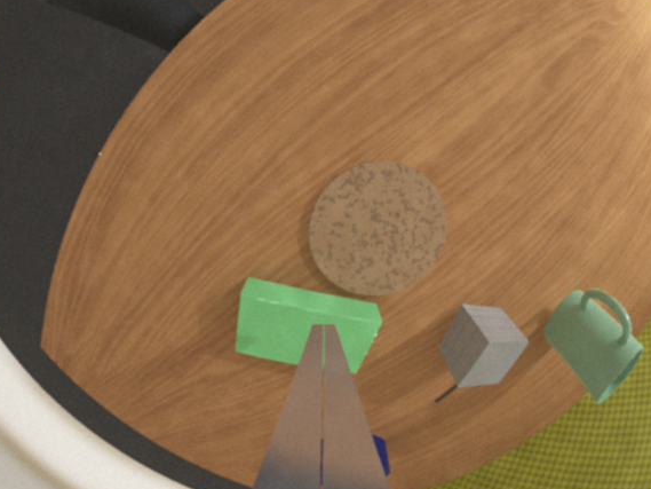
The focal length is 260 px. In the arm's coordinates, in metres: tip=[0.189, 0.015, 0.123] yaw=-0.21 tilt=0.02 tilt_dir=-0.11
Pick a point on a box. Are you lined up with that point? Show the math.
Box: at (291, 317)
Going straight down, the gripper lands at: (322, 282)
Offset right in the image: about -0.021 m
Offset up in the image: about -0.014 m
Image right, in the arm's axes = (cos(yaw), sin(yaw)) = (cos(-0.21), sin(-0.21)) = (0.978, -0.208)
Image up, in the arm's axes = (-sin(yaw), cos(yaw)) = (0.208, 0.978)
Move = offset right * image right + offset up * image up = -0.021 * (0.978, -0.208) + (-0.014) * (0.208, 0.978) = (-0.023, -0.009) m
New position = tip + move = (0.189, 0.015) + (-0.023, -0.009) = (0.166, 0.006) m
Distance to move = sqrt((-0.023)^2 + (-0.009)^2) = 0.025 m
Lined up (within 0.02 m)? 0.025 >= 0.02, so no
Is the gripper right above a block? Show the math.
Block: at (481, 345)
Going straight down, the gripper lands at: (322, 282)
Offset right in the image: about 0.117 m
Offset up in the image: about -0.033 m
Image right, in the arm's axes = (cos(yaw), sin(yaw)) = (cos(-0.21), sin(-0.21)) = (0.978, -0.208)
Image up, in the arm's axes = (-sin(yaw), cos(yaw)) = (0.208, 0.978)
Move = offset right * image right + offset up * image up = 0.117 * (0.978, -0.208) + (-0.033) * (0.208, 0.978) = (0.108, -0.057) m
New position = tip + move = (0.189, 0.015) + (0.108, -0.057) = (0.297, -0.042) m
Distance to move = sqrt(0.108^2 + (-0.057)^2) = 0.122 m
Lined up (within 0.02 m)? 0.122 >= 0.02, so no
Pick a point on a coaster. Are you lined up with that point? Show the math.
Coaster: at (378, 228)
Going straight down, the gripper lands at: (322, 282)
Offset right in the image: about 0.036 m
Offset up in the image: about 0.042 m
Image right, in the arm's axes = (cos(yaw), sin(yaw)) = (cos(-0.21), sin(-0.21)) = (0.978, -0.208)
Image up, in the arm's axes = (-sin(yaw), cos(yaw)) = (0.208, 0.978)
Move = offset right * image right + offset up * image up = 0.036 * (0.978, -0.208) + 0.042 * (0.208, 0.978) = (0.044, 0.034) m
New position = tip + move = (0.189, 0.015) + (0.044, 0.034) = (0.233, 0.049) m
Distance to move = sqrt(0.044^2 + 0.034^2) = 0.056 m
Lined up (within 0.02 m)? 0.056 >= 0.02, so no
